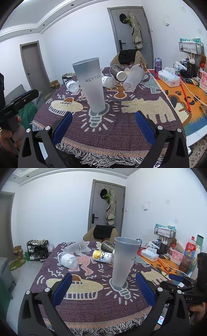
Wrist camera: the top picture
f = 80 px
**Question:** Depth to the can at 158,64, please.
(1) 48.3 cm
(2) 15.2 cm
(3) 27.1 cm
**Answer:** (1)

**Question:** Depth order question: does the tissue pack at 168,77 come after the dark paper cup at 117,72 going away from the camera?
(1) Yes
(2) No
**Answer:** (2)

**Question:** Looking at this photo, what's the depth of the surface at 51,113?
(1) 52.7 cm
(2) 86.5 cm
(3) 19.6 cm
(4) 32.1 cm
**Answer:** (4)

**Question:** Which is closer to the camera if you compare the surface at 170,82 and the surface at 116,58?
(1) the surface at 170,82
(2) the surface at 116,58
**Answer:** (1)

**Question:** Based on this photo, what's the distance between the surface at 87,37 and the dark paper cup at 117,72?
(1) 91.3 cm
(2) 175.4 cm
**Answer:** (2)

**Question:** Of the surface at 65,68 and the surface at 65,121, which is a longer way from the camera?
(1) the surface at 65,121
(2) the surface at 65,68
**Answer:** (2)

